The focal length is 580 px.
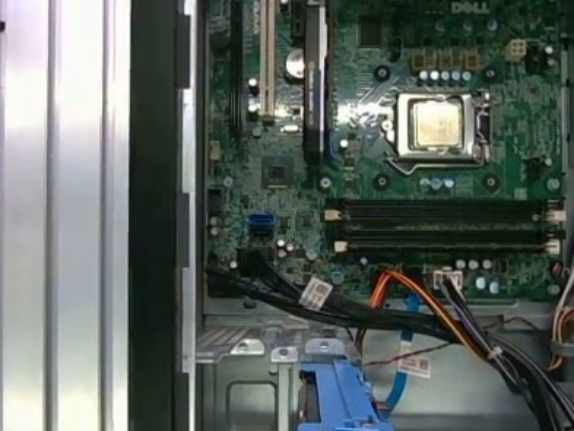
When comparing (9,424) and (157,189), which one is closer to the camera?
(157,189)

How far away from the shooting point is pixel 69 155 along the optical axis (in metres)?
0.432

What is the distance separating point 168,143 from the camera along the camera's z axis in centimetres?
24.7

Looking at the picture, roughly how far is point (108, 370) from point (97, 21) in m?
0.255

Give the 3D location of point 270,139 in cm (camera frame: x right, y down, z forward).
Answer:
(-1.1, -5.2, 40.7)

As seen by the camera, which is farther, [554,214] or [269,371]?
[269,371]

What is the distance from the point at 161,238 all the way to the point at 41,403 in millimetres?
246

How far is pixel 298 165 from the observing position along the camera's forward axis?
40.4 centimetres

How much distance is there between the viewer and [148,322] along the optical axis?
0.240 m

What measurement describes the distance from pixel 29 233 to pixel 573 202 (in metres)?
0.391

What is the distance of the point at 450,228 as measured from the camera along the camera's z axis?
390 millimetres

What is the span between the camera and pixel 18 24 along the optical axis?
444mm

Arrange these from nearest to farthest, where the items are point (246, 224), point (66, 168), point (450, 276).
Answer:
1. point (450, 276)
2. point (246, 224)
3. point (66, 168)

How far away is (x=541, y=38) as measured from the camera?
407mm

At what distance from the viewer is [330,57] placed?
1.342ft

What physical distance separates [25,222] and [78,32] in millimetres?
145

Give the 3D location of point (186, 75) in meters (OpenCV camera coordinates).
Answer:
(-0.043, -0.060, 0.256)

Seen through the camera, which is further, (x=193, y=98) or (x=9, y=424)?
(x=9, y=424)

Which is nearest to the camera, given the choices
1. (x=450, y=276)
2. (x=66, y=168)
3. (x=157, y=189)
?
(x=157, y=189)

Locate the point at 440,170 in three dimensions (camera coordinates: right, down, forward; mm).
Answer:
(106, -31, 400)

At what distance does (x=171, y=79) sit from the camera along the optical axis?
0.250 metres

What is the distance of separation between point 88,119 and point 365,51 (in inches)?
8.10

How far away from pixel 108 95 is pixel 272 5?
0.136 m
